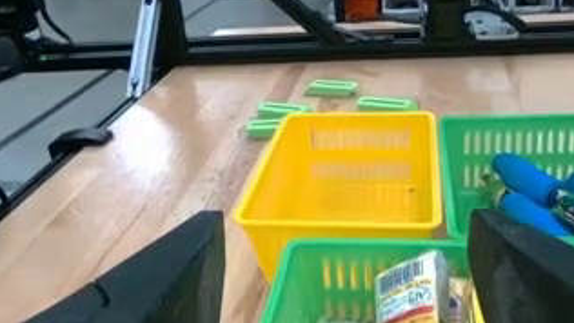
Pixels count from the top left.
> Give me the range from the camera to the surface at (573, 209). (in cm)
34.8 cm.
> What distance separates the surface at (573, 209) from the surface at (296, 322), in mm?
183 mm.
